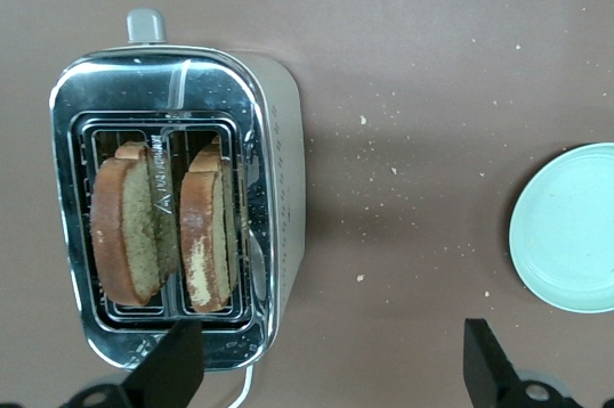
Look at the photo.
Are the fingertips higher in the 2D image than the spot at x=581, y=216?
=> No.
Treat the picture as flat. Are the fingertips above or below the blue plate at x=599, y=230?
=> In the picture, the fingertips are below the blue plate at x=599, y=230.
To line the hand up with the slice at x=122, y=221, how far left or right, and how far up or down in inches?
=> Lining the jaws up with the slice at x=122, y=221 requires a translation of 5.4 inches left and 0.6 inches up.
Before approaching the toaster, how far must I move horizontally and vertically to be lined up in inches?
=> The horizontal and vertical correction to target the toaster is 4.7 inches left and 3.6 inches up.
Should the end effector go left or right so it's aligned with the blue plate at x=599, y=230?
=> To center on the blue plate, the arm must translate right.
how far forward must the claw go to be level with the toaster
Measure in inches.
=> In the pointing direction, the distance still to close between the jaws and the toaster is 5.4 inches.
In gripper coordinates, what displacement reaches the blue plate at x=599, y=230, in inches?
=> The hand-frame displacement from the fingertips to the blue plate at x=599, y=230 is 11.1 inches right, 1.9 inches down and 13.3 inches forward.
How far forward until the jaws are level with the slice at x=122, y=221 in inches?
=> For the fingertips to be even with the slice at x=122, y=221, the arm must advance 4.1 inches.
